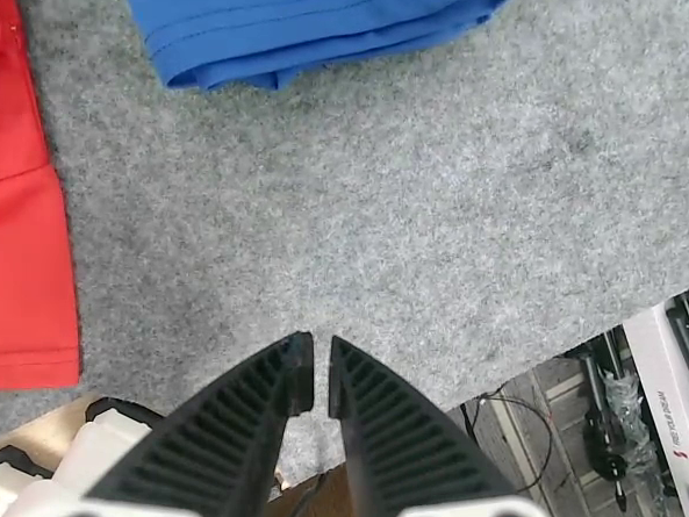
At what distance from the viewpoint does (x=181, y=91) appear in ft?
0.727

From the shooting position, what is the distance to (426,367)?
0.273m

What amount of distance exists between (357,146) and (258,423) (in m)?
0.164

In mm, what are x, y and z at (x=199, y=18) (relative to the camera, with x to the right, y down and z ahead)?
(-51, -84, 184)

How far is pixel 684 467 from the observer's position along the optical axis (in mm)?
1011

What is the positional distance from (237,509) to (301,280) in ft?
0.557

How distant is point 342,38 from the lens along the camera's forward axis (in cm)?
20.3

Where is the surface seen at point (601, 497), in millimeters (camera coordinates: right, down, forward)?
(579, 540, 1205)

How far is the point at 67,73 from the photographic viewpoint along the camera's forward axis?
0.697 ft

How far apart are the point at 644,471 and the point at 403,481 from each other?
4.206 ft

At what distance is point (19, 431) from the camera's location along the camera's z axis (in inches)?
9.68

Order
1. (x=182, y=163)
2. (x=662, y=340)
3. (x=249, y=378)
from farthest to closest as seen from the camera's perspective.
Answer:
1. (x=662, y=340)
2. (x=182, y=163)
3. (x=249, y=378)

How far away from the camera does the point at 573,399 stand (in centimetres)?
113.3

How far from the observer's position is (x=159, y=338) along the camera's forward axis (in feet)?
0.803

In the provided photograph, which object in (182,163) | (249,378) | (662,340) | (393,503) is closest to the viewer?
(393,503)

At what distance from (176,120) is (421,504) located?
19.1 cm

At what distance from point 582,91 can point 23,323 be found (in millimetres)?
278

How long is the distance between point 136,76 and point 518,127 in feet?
0.565

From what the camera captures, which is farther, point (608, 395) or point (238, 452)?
point (608, 395)

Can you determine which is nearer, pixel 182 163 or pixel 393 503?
pixel 393 503

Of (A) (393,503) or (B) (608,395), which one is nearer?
(A) (393,503)

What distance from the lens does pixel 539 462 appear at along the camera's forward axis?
1.156m

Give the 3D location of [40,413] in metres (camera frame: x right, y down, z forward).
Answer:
(-0.141, 0.072, 0.242)
